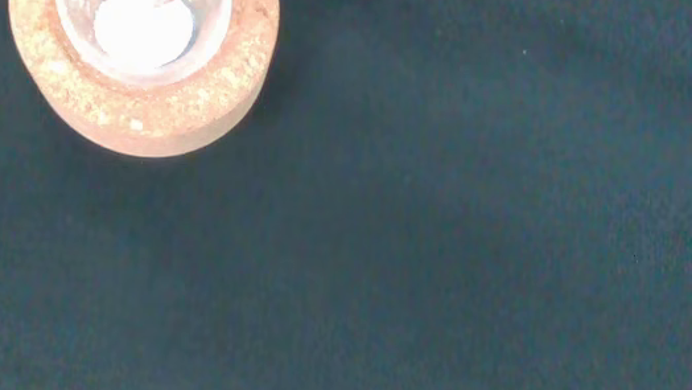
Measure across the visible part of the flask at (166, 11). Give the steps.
True span ≈ 4.8 cm
Opposite edges: (58, 11), (230, 11)
Span in pixels = 230 − 58 = 172 px
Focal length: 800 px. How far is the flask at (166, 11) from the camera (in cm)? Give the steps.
Depth = focal length × true span / span in pixels = 800 × 4.8 / 172 = 22.3 cm
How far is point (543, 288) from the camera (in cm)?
27.0
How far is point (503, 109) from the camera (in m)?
0.28
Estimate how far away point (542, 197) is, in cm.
27.3
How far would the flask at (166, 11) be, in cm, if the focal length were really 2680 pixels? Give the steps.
Depth = focal length × true span / span in pixels = 2680 × 4.8 / 172 = 74.8 cm
